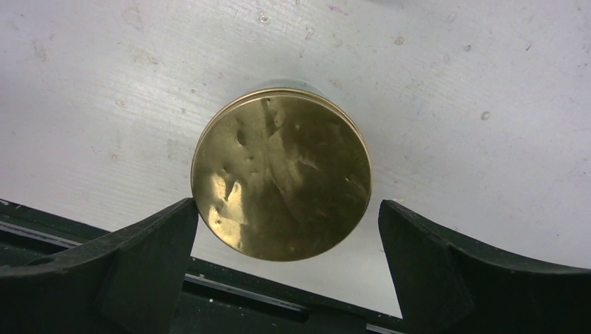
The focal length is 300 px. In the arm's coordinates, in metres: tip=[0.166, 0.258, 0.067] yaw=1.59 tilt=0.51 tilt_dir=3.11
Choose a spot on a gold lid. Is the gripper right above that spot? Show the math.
Gold lid: at (281, 170)
Where the gripper would land: (287, 203)
Offset right in the picture ≈ -0.003 m
Offset up in the picture ≈ 0.021 m
Picture right, in the arm's axes = (cos(yaw), sin(yaw)) = (cos(1.59), sin(1.59)) = (-0.019, 1.000)
Picture up, in the arm's axes = (-sin(yaw), cos(yaw)) = (-1.000, -0.019)
Move = offset right × picture right + offset up × picture up = -0.003 × (-0.019, 1.000) + 0.021 × (-1.000, -0.019) = (-0.021, -0.003) m
Target = tip + move = (0.166, 0.258) + (-0.021, -0.003) = (0.145, 0.255) m
Length of the move = √((-0.021)² + (-0.003)²) = 0.021 m
Lined up (within 0.02 m)? 0.021 ≥ 0.02, so no
